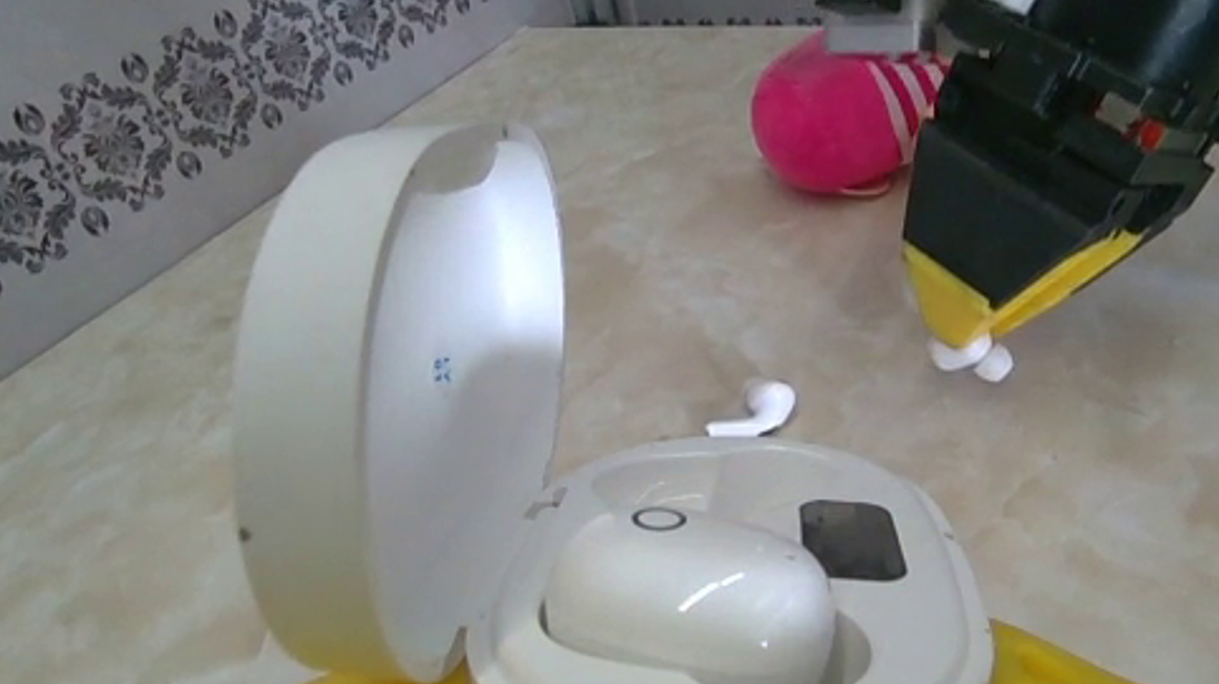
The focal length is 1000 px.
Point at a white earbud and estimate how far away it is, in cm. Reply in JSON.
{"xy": [723, 601], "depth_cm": 6.7}
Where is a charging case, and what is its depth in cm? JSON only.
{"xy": [410, 521], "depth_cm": 6.9}
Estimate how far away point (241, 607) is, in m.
0.319
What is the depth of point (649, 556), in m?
0.070
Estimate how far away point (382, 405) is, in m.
0.066
